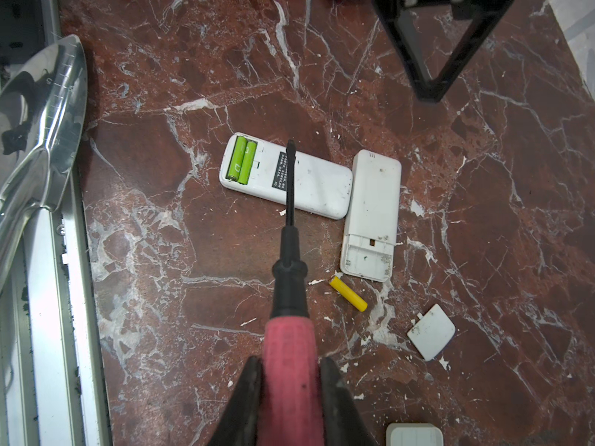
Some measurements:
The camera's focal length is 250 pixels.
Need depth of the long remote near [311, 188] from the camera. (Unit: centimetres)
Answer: 25.6 centimetres
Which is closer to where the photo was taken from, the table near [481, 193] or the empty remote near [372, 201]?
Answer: the empty remote
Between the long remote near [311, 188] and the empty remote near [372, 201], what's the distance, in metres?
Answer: 0.067 metres
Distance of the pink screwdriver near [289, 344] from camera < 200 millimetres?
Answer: yep
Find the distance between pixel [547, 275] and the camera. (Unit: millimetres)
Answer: 326 millimetres
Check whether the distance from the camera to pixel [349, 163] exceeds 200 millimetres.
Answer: yep
